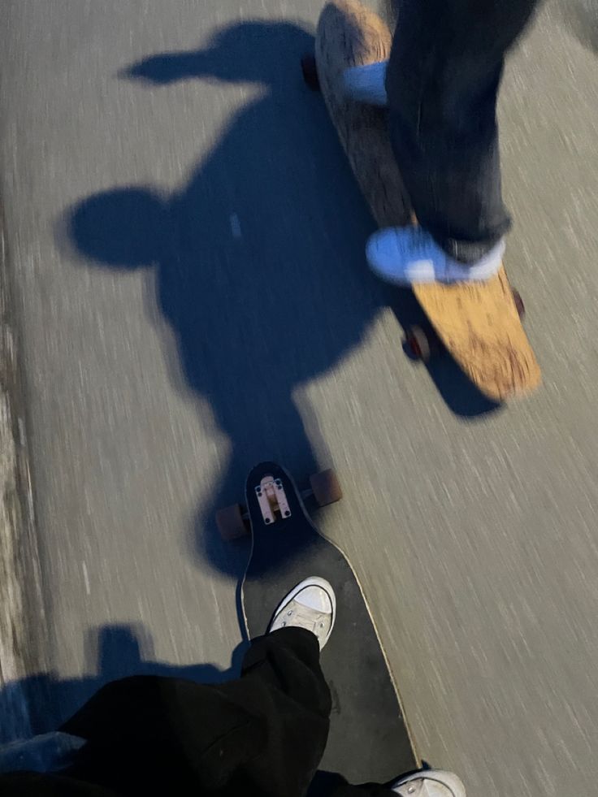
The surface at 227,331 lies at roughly 1526 millimetres from the camera.
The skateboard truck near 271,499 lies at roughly 1396 millimetres from the camera.
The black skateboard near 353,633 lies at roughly 1342 millimetres from the camera.
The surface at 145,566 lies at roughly 1421 millimetres from the camera.
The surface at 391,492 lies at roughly 1393 millimetres from the camera.
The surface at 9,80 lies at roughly 1795 millimetres from the camera.
